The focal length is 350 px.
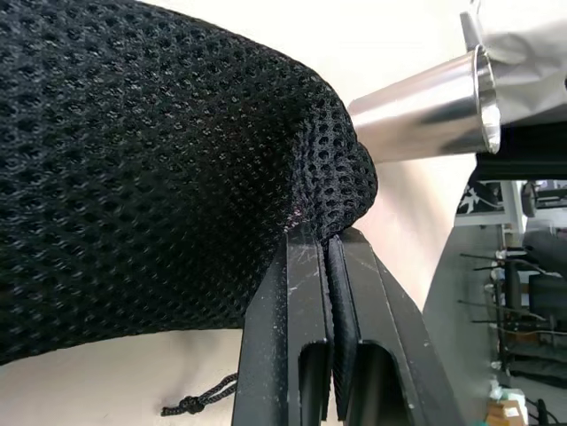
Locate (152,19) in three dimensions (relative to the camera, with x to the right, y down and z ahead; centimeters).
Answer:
(-2.8, -4.2, 7.5)

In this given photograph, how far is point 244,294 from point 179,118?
5.7 centimetres

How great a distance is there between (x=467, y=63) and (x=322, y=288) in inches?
7.52

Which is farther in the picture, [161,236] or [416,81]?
[416,81]

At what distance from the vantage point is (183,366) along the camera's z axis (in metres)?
0.13

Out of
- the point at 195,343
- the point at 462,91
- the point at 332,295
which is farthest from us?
the point at 462,91

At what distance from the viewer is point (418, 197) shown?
323 mm

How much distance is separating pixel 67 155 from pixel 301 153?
0.05 metres

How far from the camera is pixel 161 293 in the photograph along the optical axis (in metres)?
0.09

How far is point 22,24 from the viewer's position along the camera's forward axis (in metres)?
0.07

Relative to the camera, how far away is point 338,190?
8.5cm

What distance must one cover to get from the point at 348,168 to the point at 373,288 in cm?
3.3

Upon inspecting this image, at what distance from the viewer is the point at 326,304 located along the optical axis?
0.206ft

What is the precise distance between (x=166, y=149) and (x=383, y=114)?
179mm

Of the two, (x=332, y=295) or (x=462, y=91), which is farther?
(x=462, y=91)

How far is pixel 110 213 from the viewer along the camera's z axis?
0.239ft

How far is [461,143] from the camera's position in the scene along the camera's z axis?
0.21m

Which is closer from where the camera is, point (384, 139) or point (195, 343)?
point (195, 343)

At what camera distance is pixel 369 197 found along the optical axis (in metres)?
0.09

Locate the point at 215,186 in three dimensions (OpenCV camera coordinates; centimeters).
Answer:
(-1.7, -0.7, 8.8)

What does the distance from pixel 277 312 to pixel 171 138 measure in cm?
4.5

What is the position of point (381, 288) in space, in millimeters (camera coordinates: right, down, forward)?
(18, 14, 66)

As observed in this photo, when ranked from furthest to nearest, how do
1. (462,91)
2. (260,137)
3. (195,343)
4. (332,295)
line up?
(462,91) → (195,343) → (260,137) → (332,295)
